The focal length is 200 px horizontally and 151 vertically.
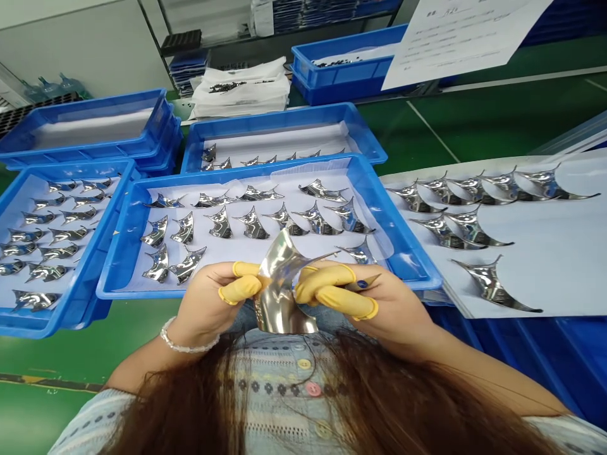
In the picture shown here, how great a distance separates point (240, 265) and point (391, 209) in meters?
0.346

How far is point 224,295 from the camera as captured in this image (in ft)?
0.495

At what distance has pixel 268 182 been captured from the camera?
1.649 ft

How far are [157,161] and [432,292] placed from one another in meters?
0.799

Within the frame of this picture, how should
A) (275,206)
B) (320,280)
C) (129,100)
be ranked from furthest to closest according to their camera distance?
1. (129,100)
2. (275,206)
3. (320,280)

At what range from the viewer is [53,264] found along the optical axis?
300mm

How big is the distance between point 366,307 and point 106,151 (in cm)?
73.0

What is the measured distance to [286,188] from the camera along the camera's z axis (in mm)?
502

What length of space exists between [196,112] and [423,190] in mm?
841

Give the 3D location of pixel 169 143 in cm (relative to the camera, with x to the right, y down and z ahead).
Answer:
(-44.1, -38.9, 56.7)

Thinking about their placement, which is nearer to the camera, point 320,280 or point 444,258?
point 320,280

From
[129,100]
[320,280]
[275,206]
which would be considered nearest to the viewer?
[320,280]

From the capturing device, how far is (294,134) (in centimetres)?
75.1

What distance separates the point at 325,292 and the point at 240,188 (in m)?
0.423

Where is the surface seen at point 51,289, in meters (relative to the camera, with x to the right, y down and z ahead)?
(-0.562, 0.194, 0.283)

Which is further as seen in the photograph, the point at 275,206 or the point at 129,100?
the point at 129,100

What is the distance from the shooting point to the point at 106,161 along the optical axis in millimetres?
440

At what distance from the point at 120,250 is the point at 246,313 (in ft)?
1.225

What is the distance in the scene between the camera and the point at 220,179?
510 millimetres

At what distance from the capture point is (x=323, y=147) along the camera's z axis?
27.49 inches

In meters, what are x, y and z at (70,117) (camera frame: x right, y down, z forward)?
(-0.866, -0.579, 0.504)

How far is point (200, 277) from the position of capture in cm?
17.1
